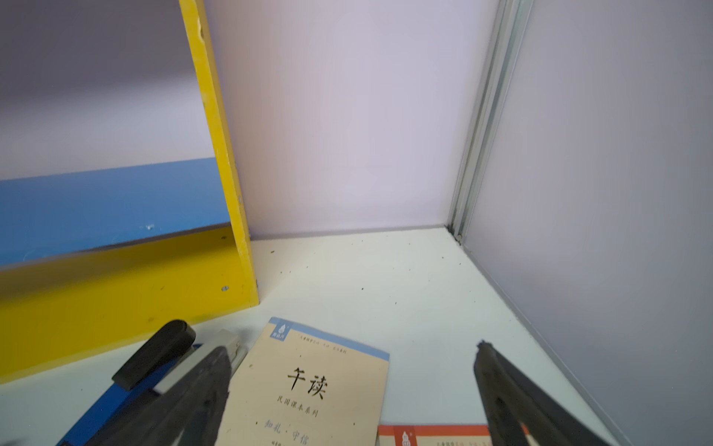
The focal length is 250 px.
The alignment correction needed for the blue-edged cream book at (308, 389) in the tool frame is 4.3 cm left and 17.2 cm down.
Seen from the camera, the blue-edged cream book at (308, 389) lies at a depth of 25.5 cm.
